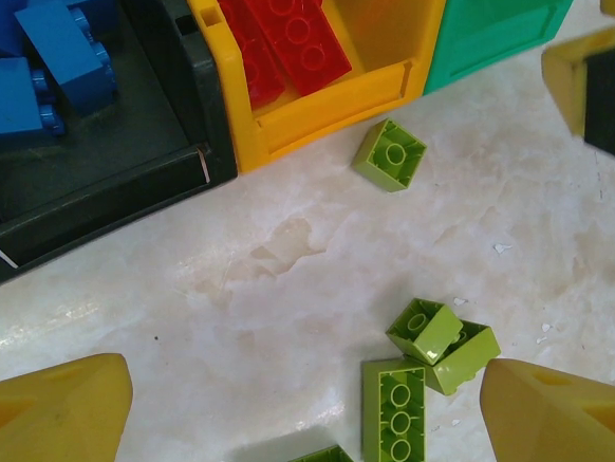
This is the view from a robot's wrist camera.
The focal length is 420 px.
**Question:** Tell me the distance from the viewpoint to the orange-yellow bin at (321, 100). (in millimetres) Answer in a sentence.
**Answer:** Measured from the camera, the orange-yellow bin at (321, 100) is 210 mm away.

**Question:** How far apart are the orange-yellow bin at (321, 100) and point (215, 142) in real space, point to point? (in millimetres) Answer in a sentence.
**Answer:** Taking depth into account, the orange-yellow bin at (321, 100) and point (215, 142) are 61 mm apart.

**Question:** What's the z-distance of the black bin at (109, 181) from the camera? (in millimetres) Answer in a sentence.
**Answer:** The distance between the camera and the black bin at (109, 181) comes out to 177 mm.

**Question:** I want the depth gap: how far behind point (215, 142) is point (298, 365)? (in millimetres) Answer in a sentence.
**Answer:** Subtracting the depth of point (215, 142) from that of point (298, 365) gives 62 mm.

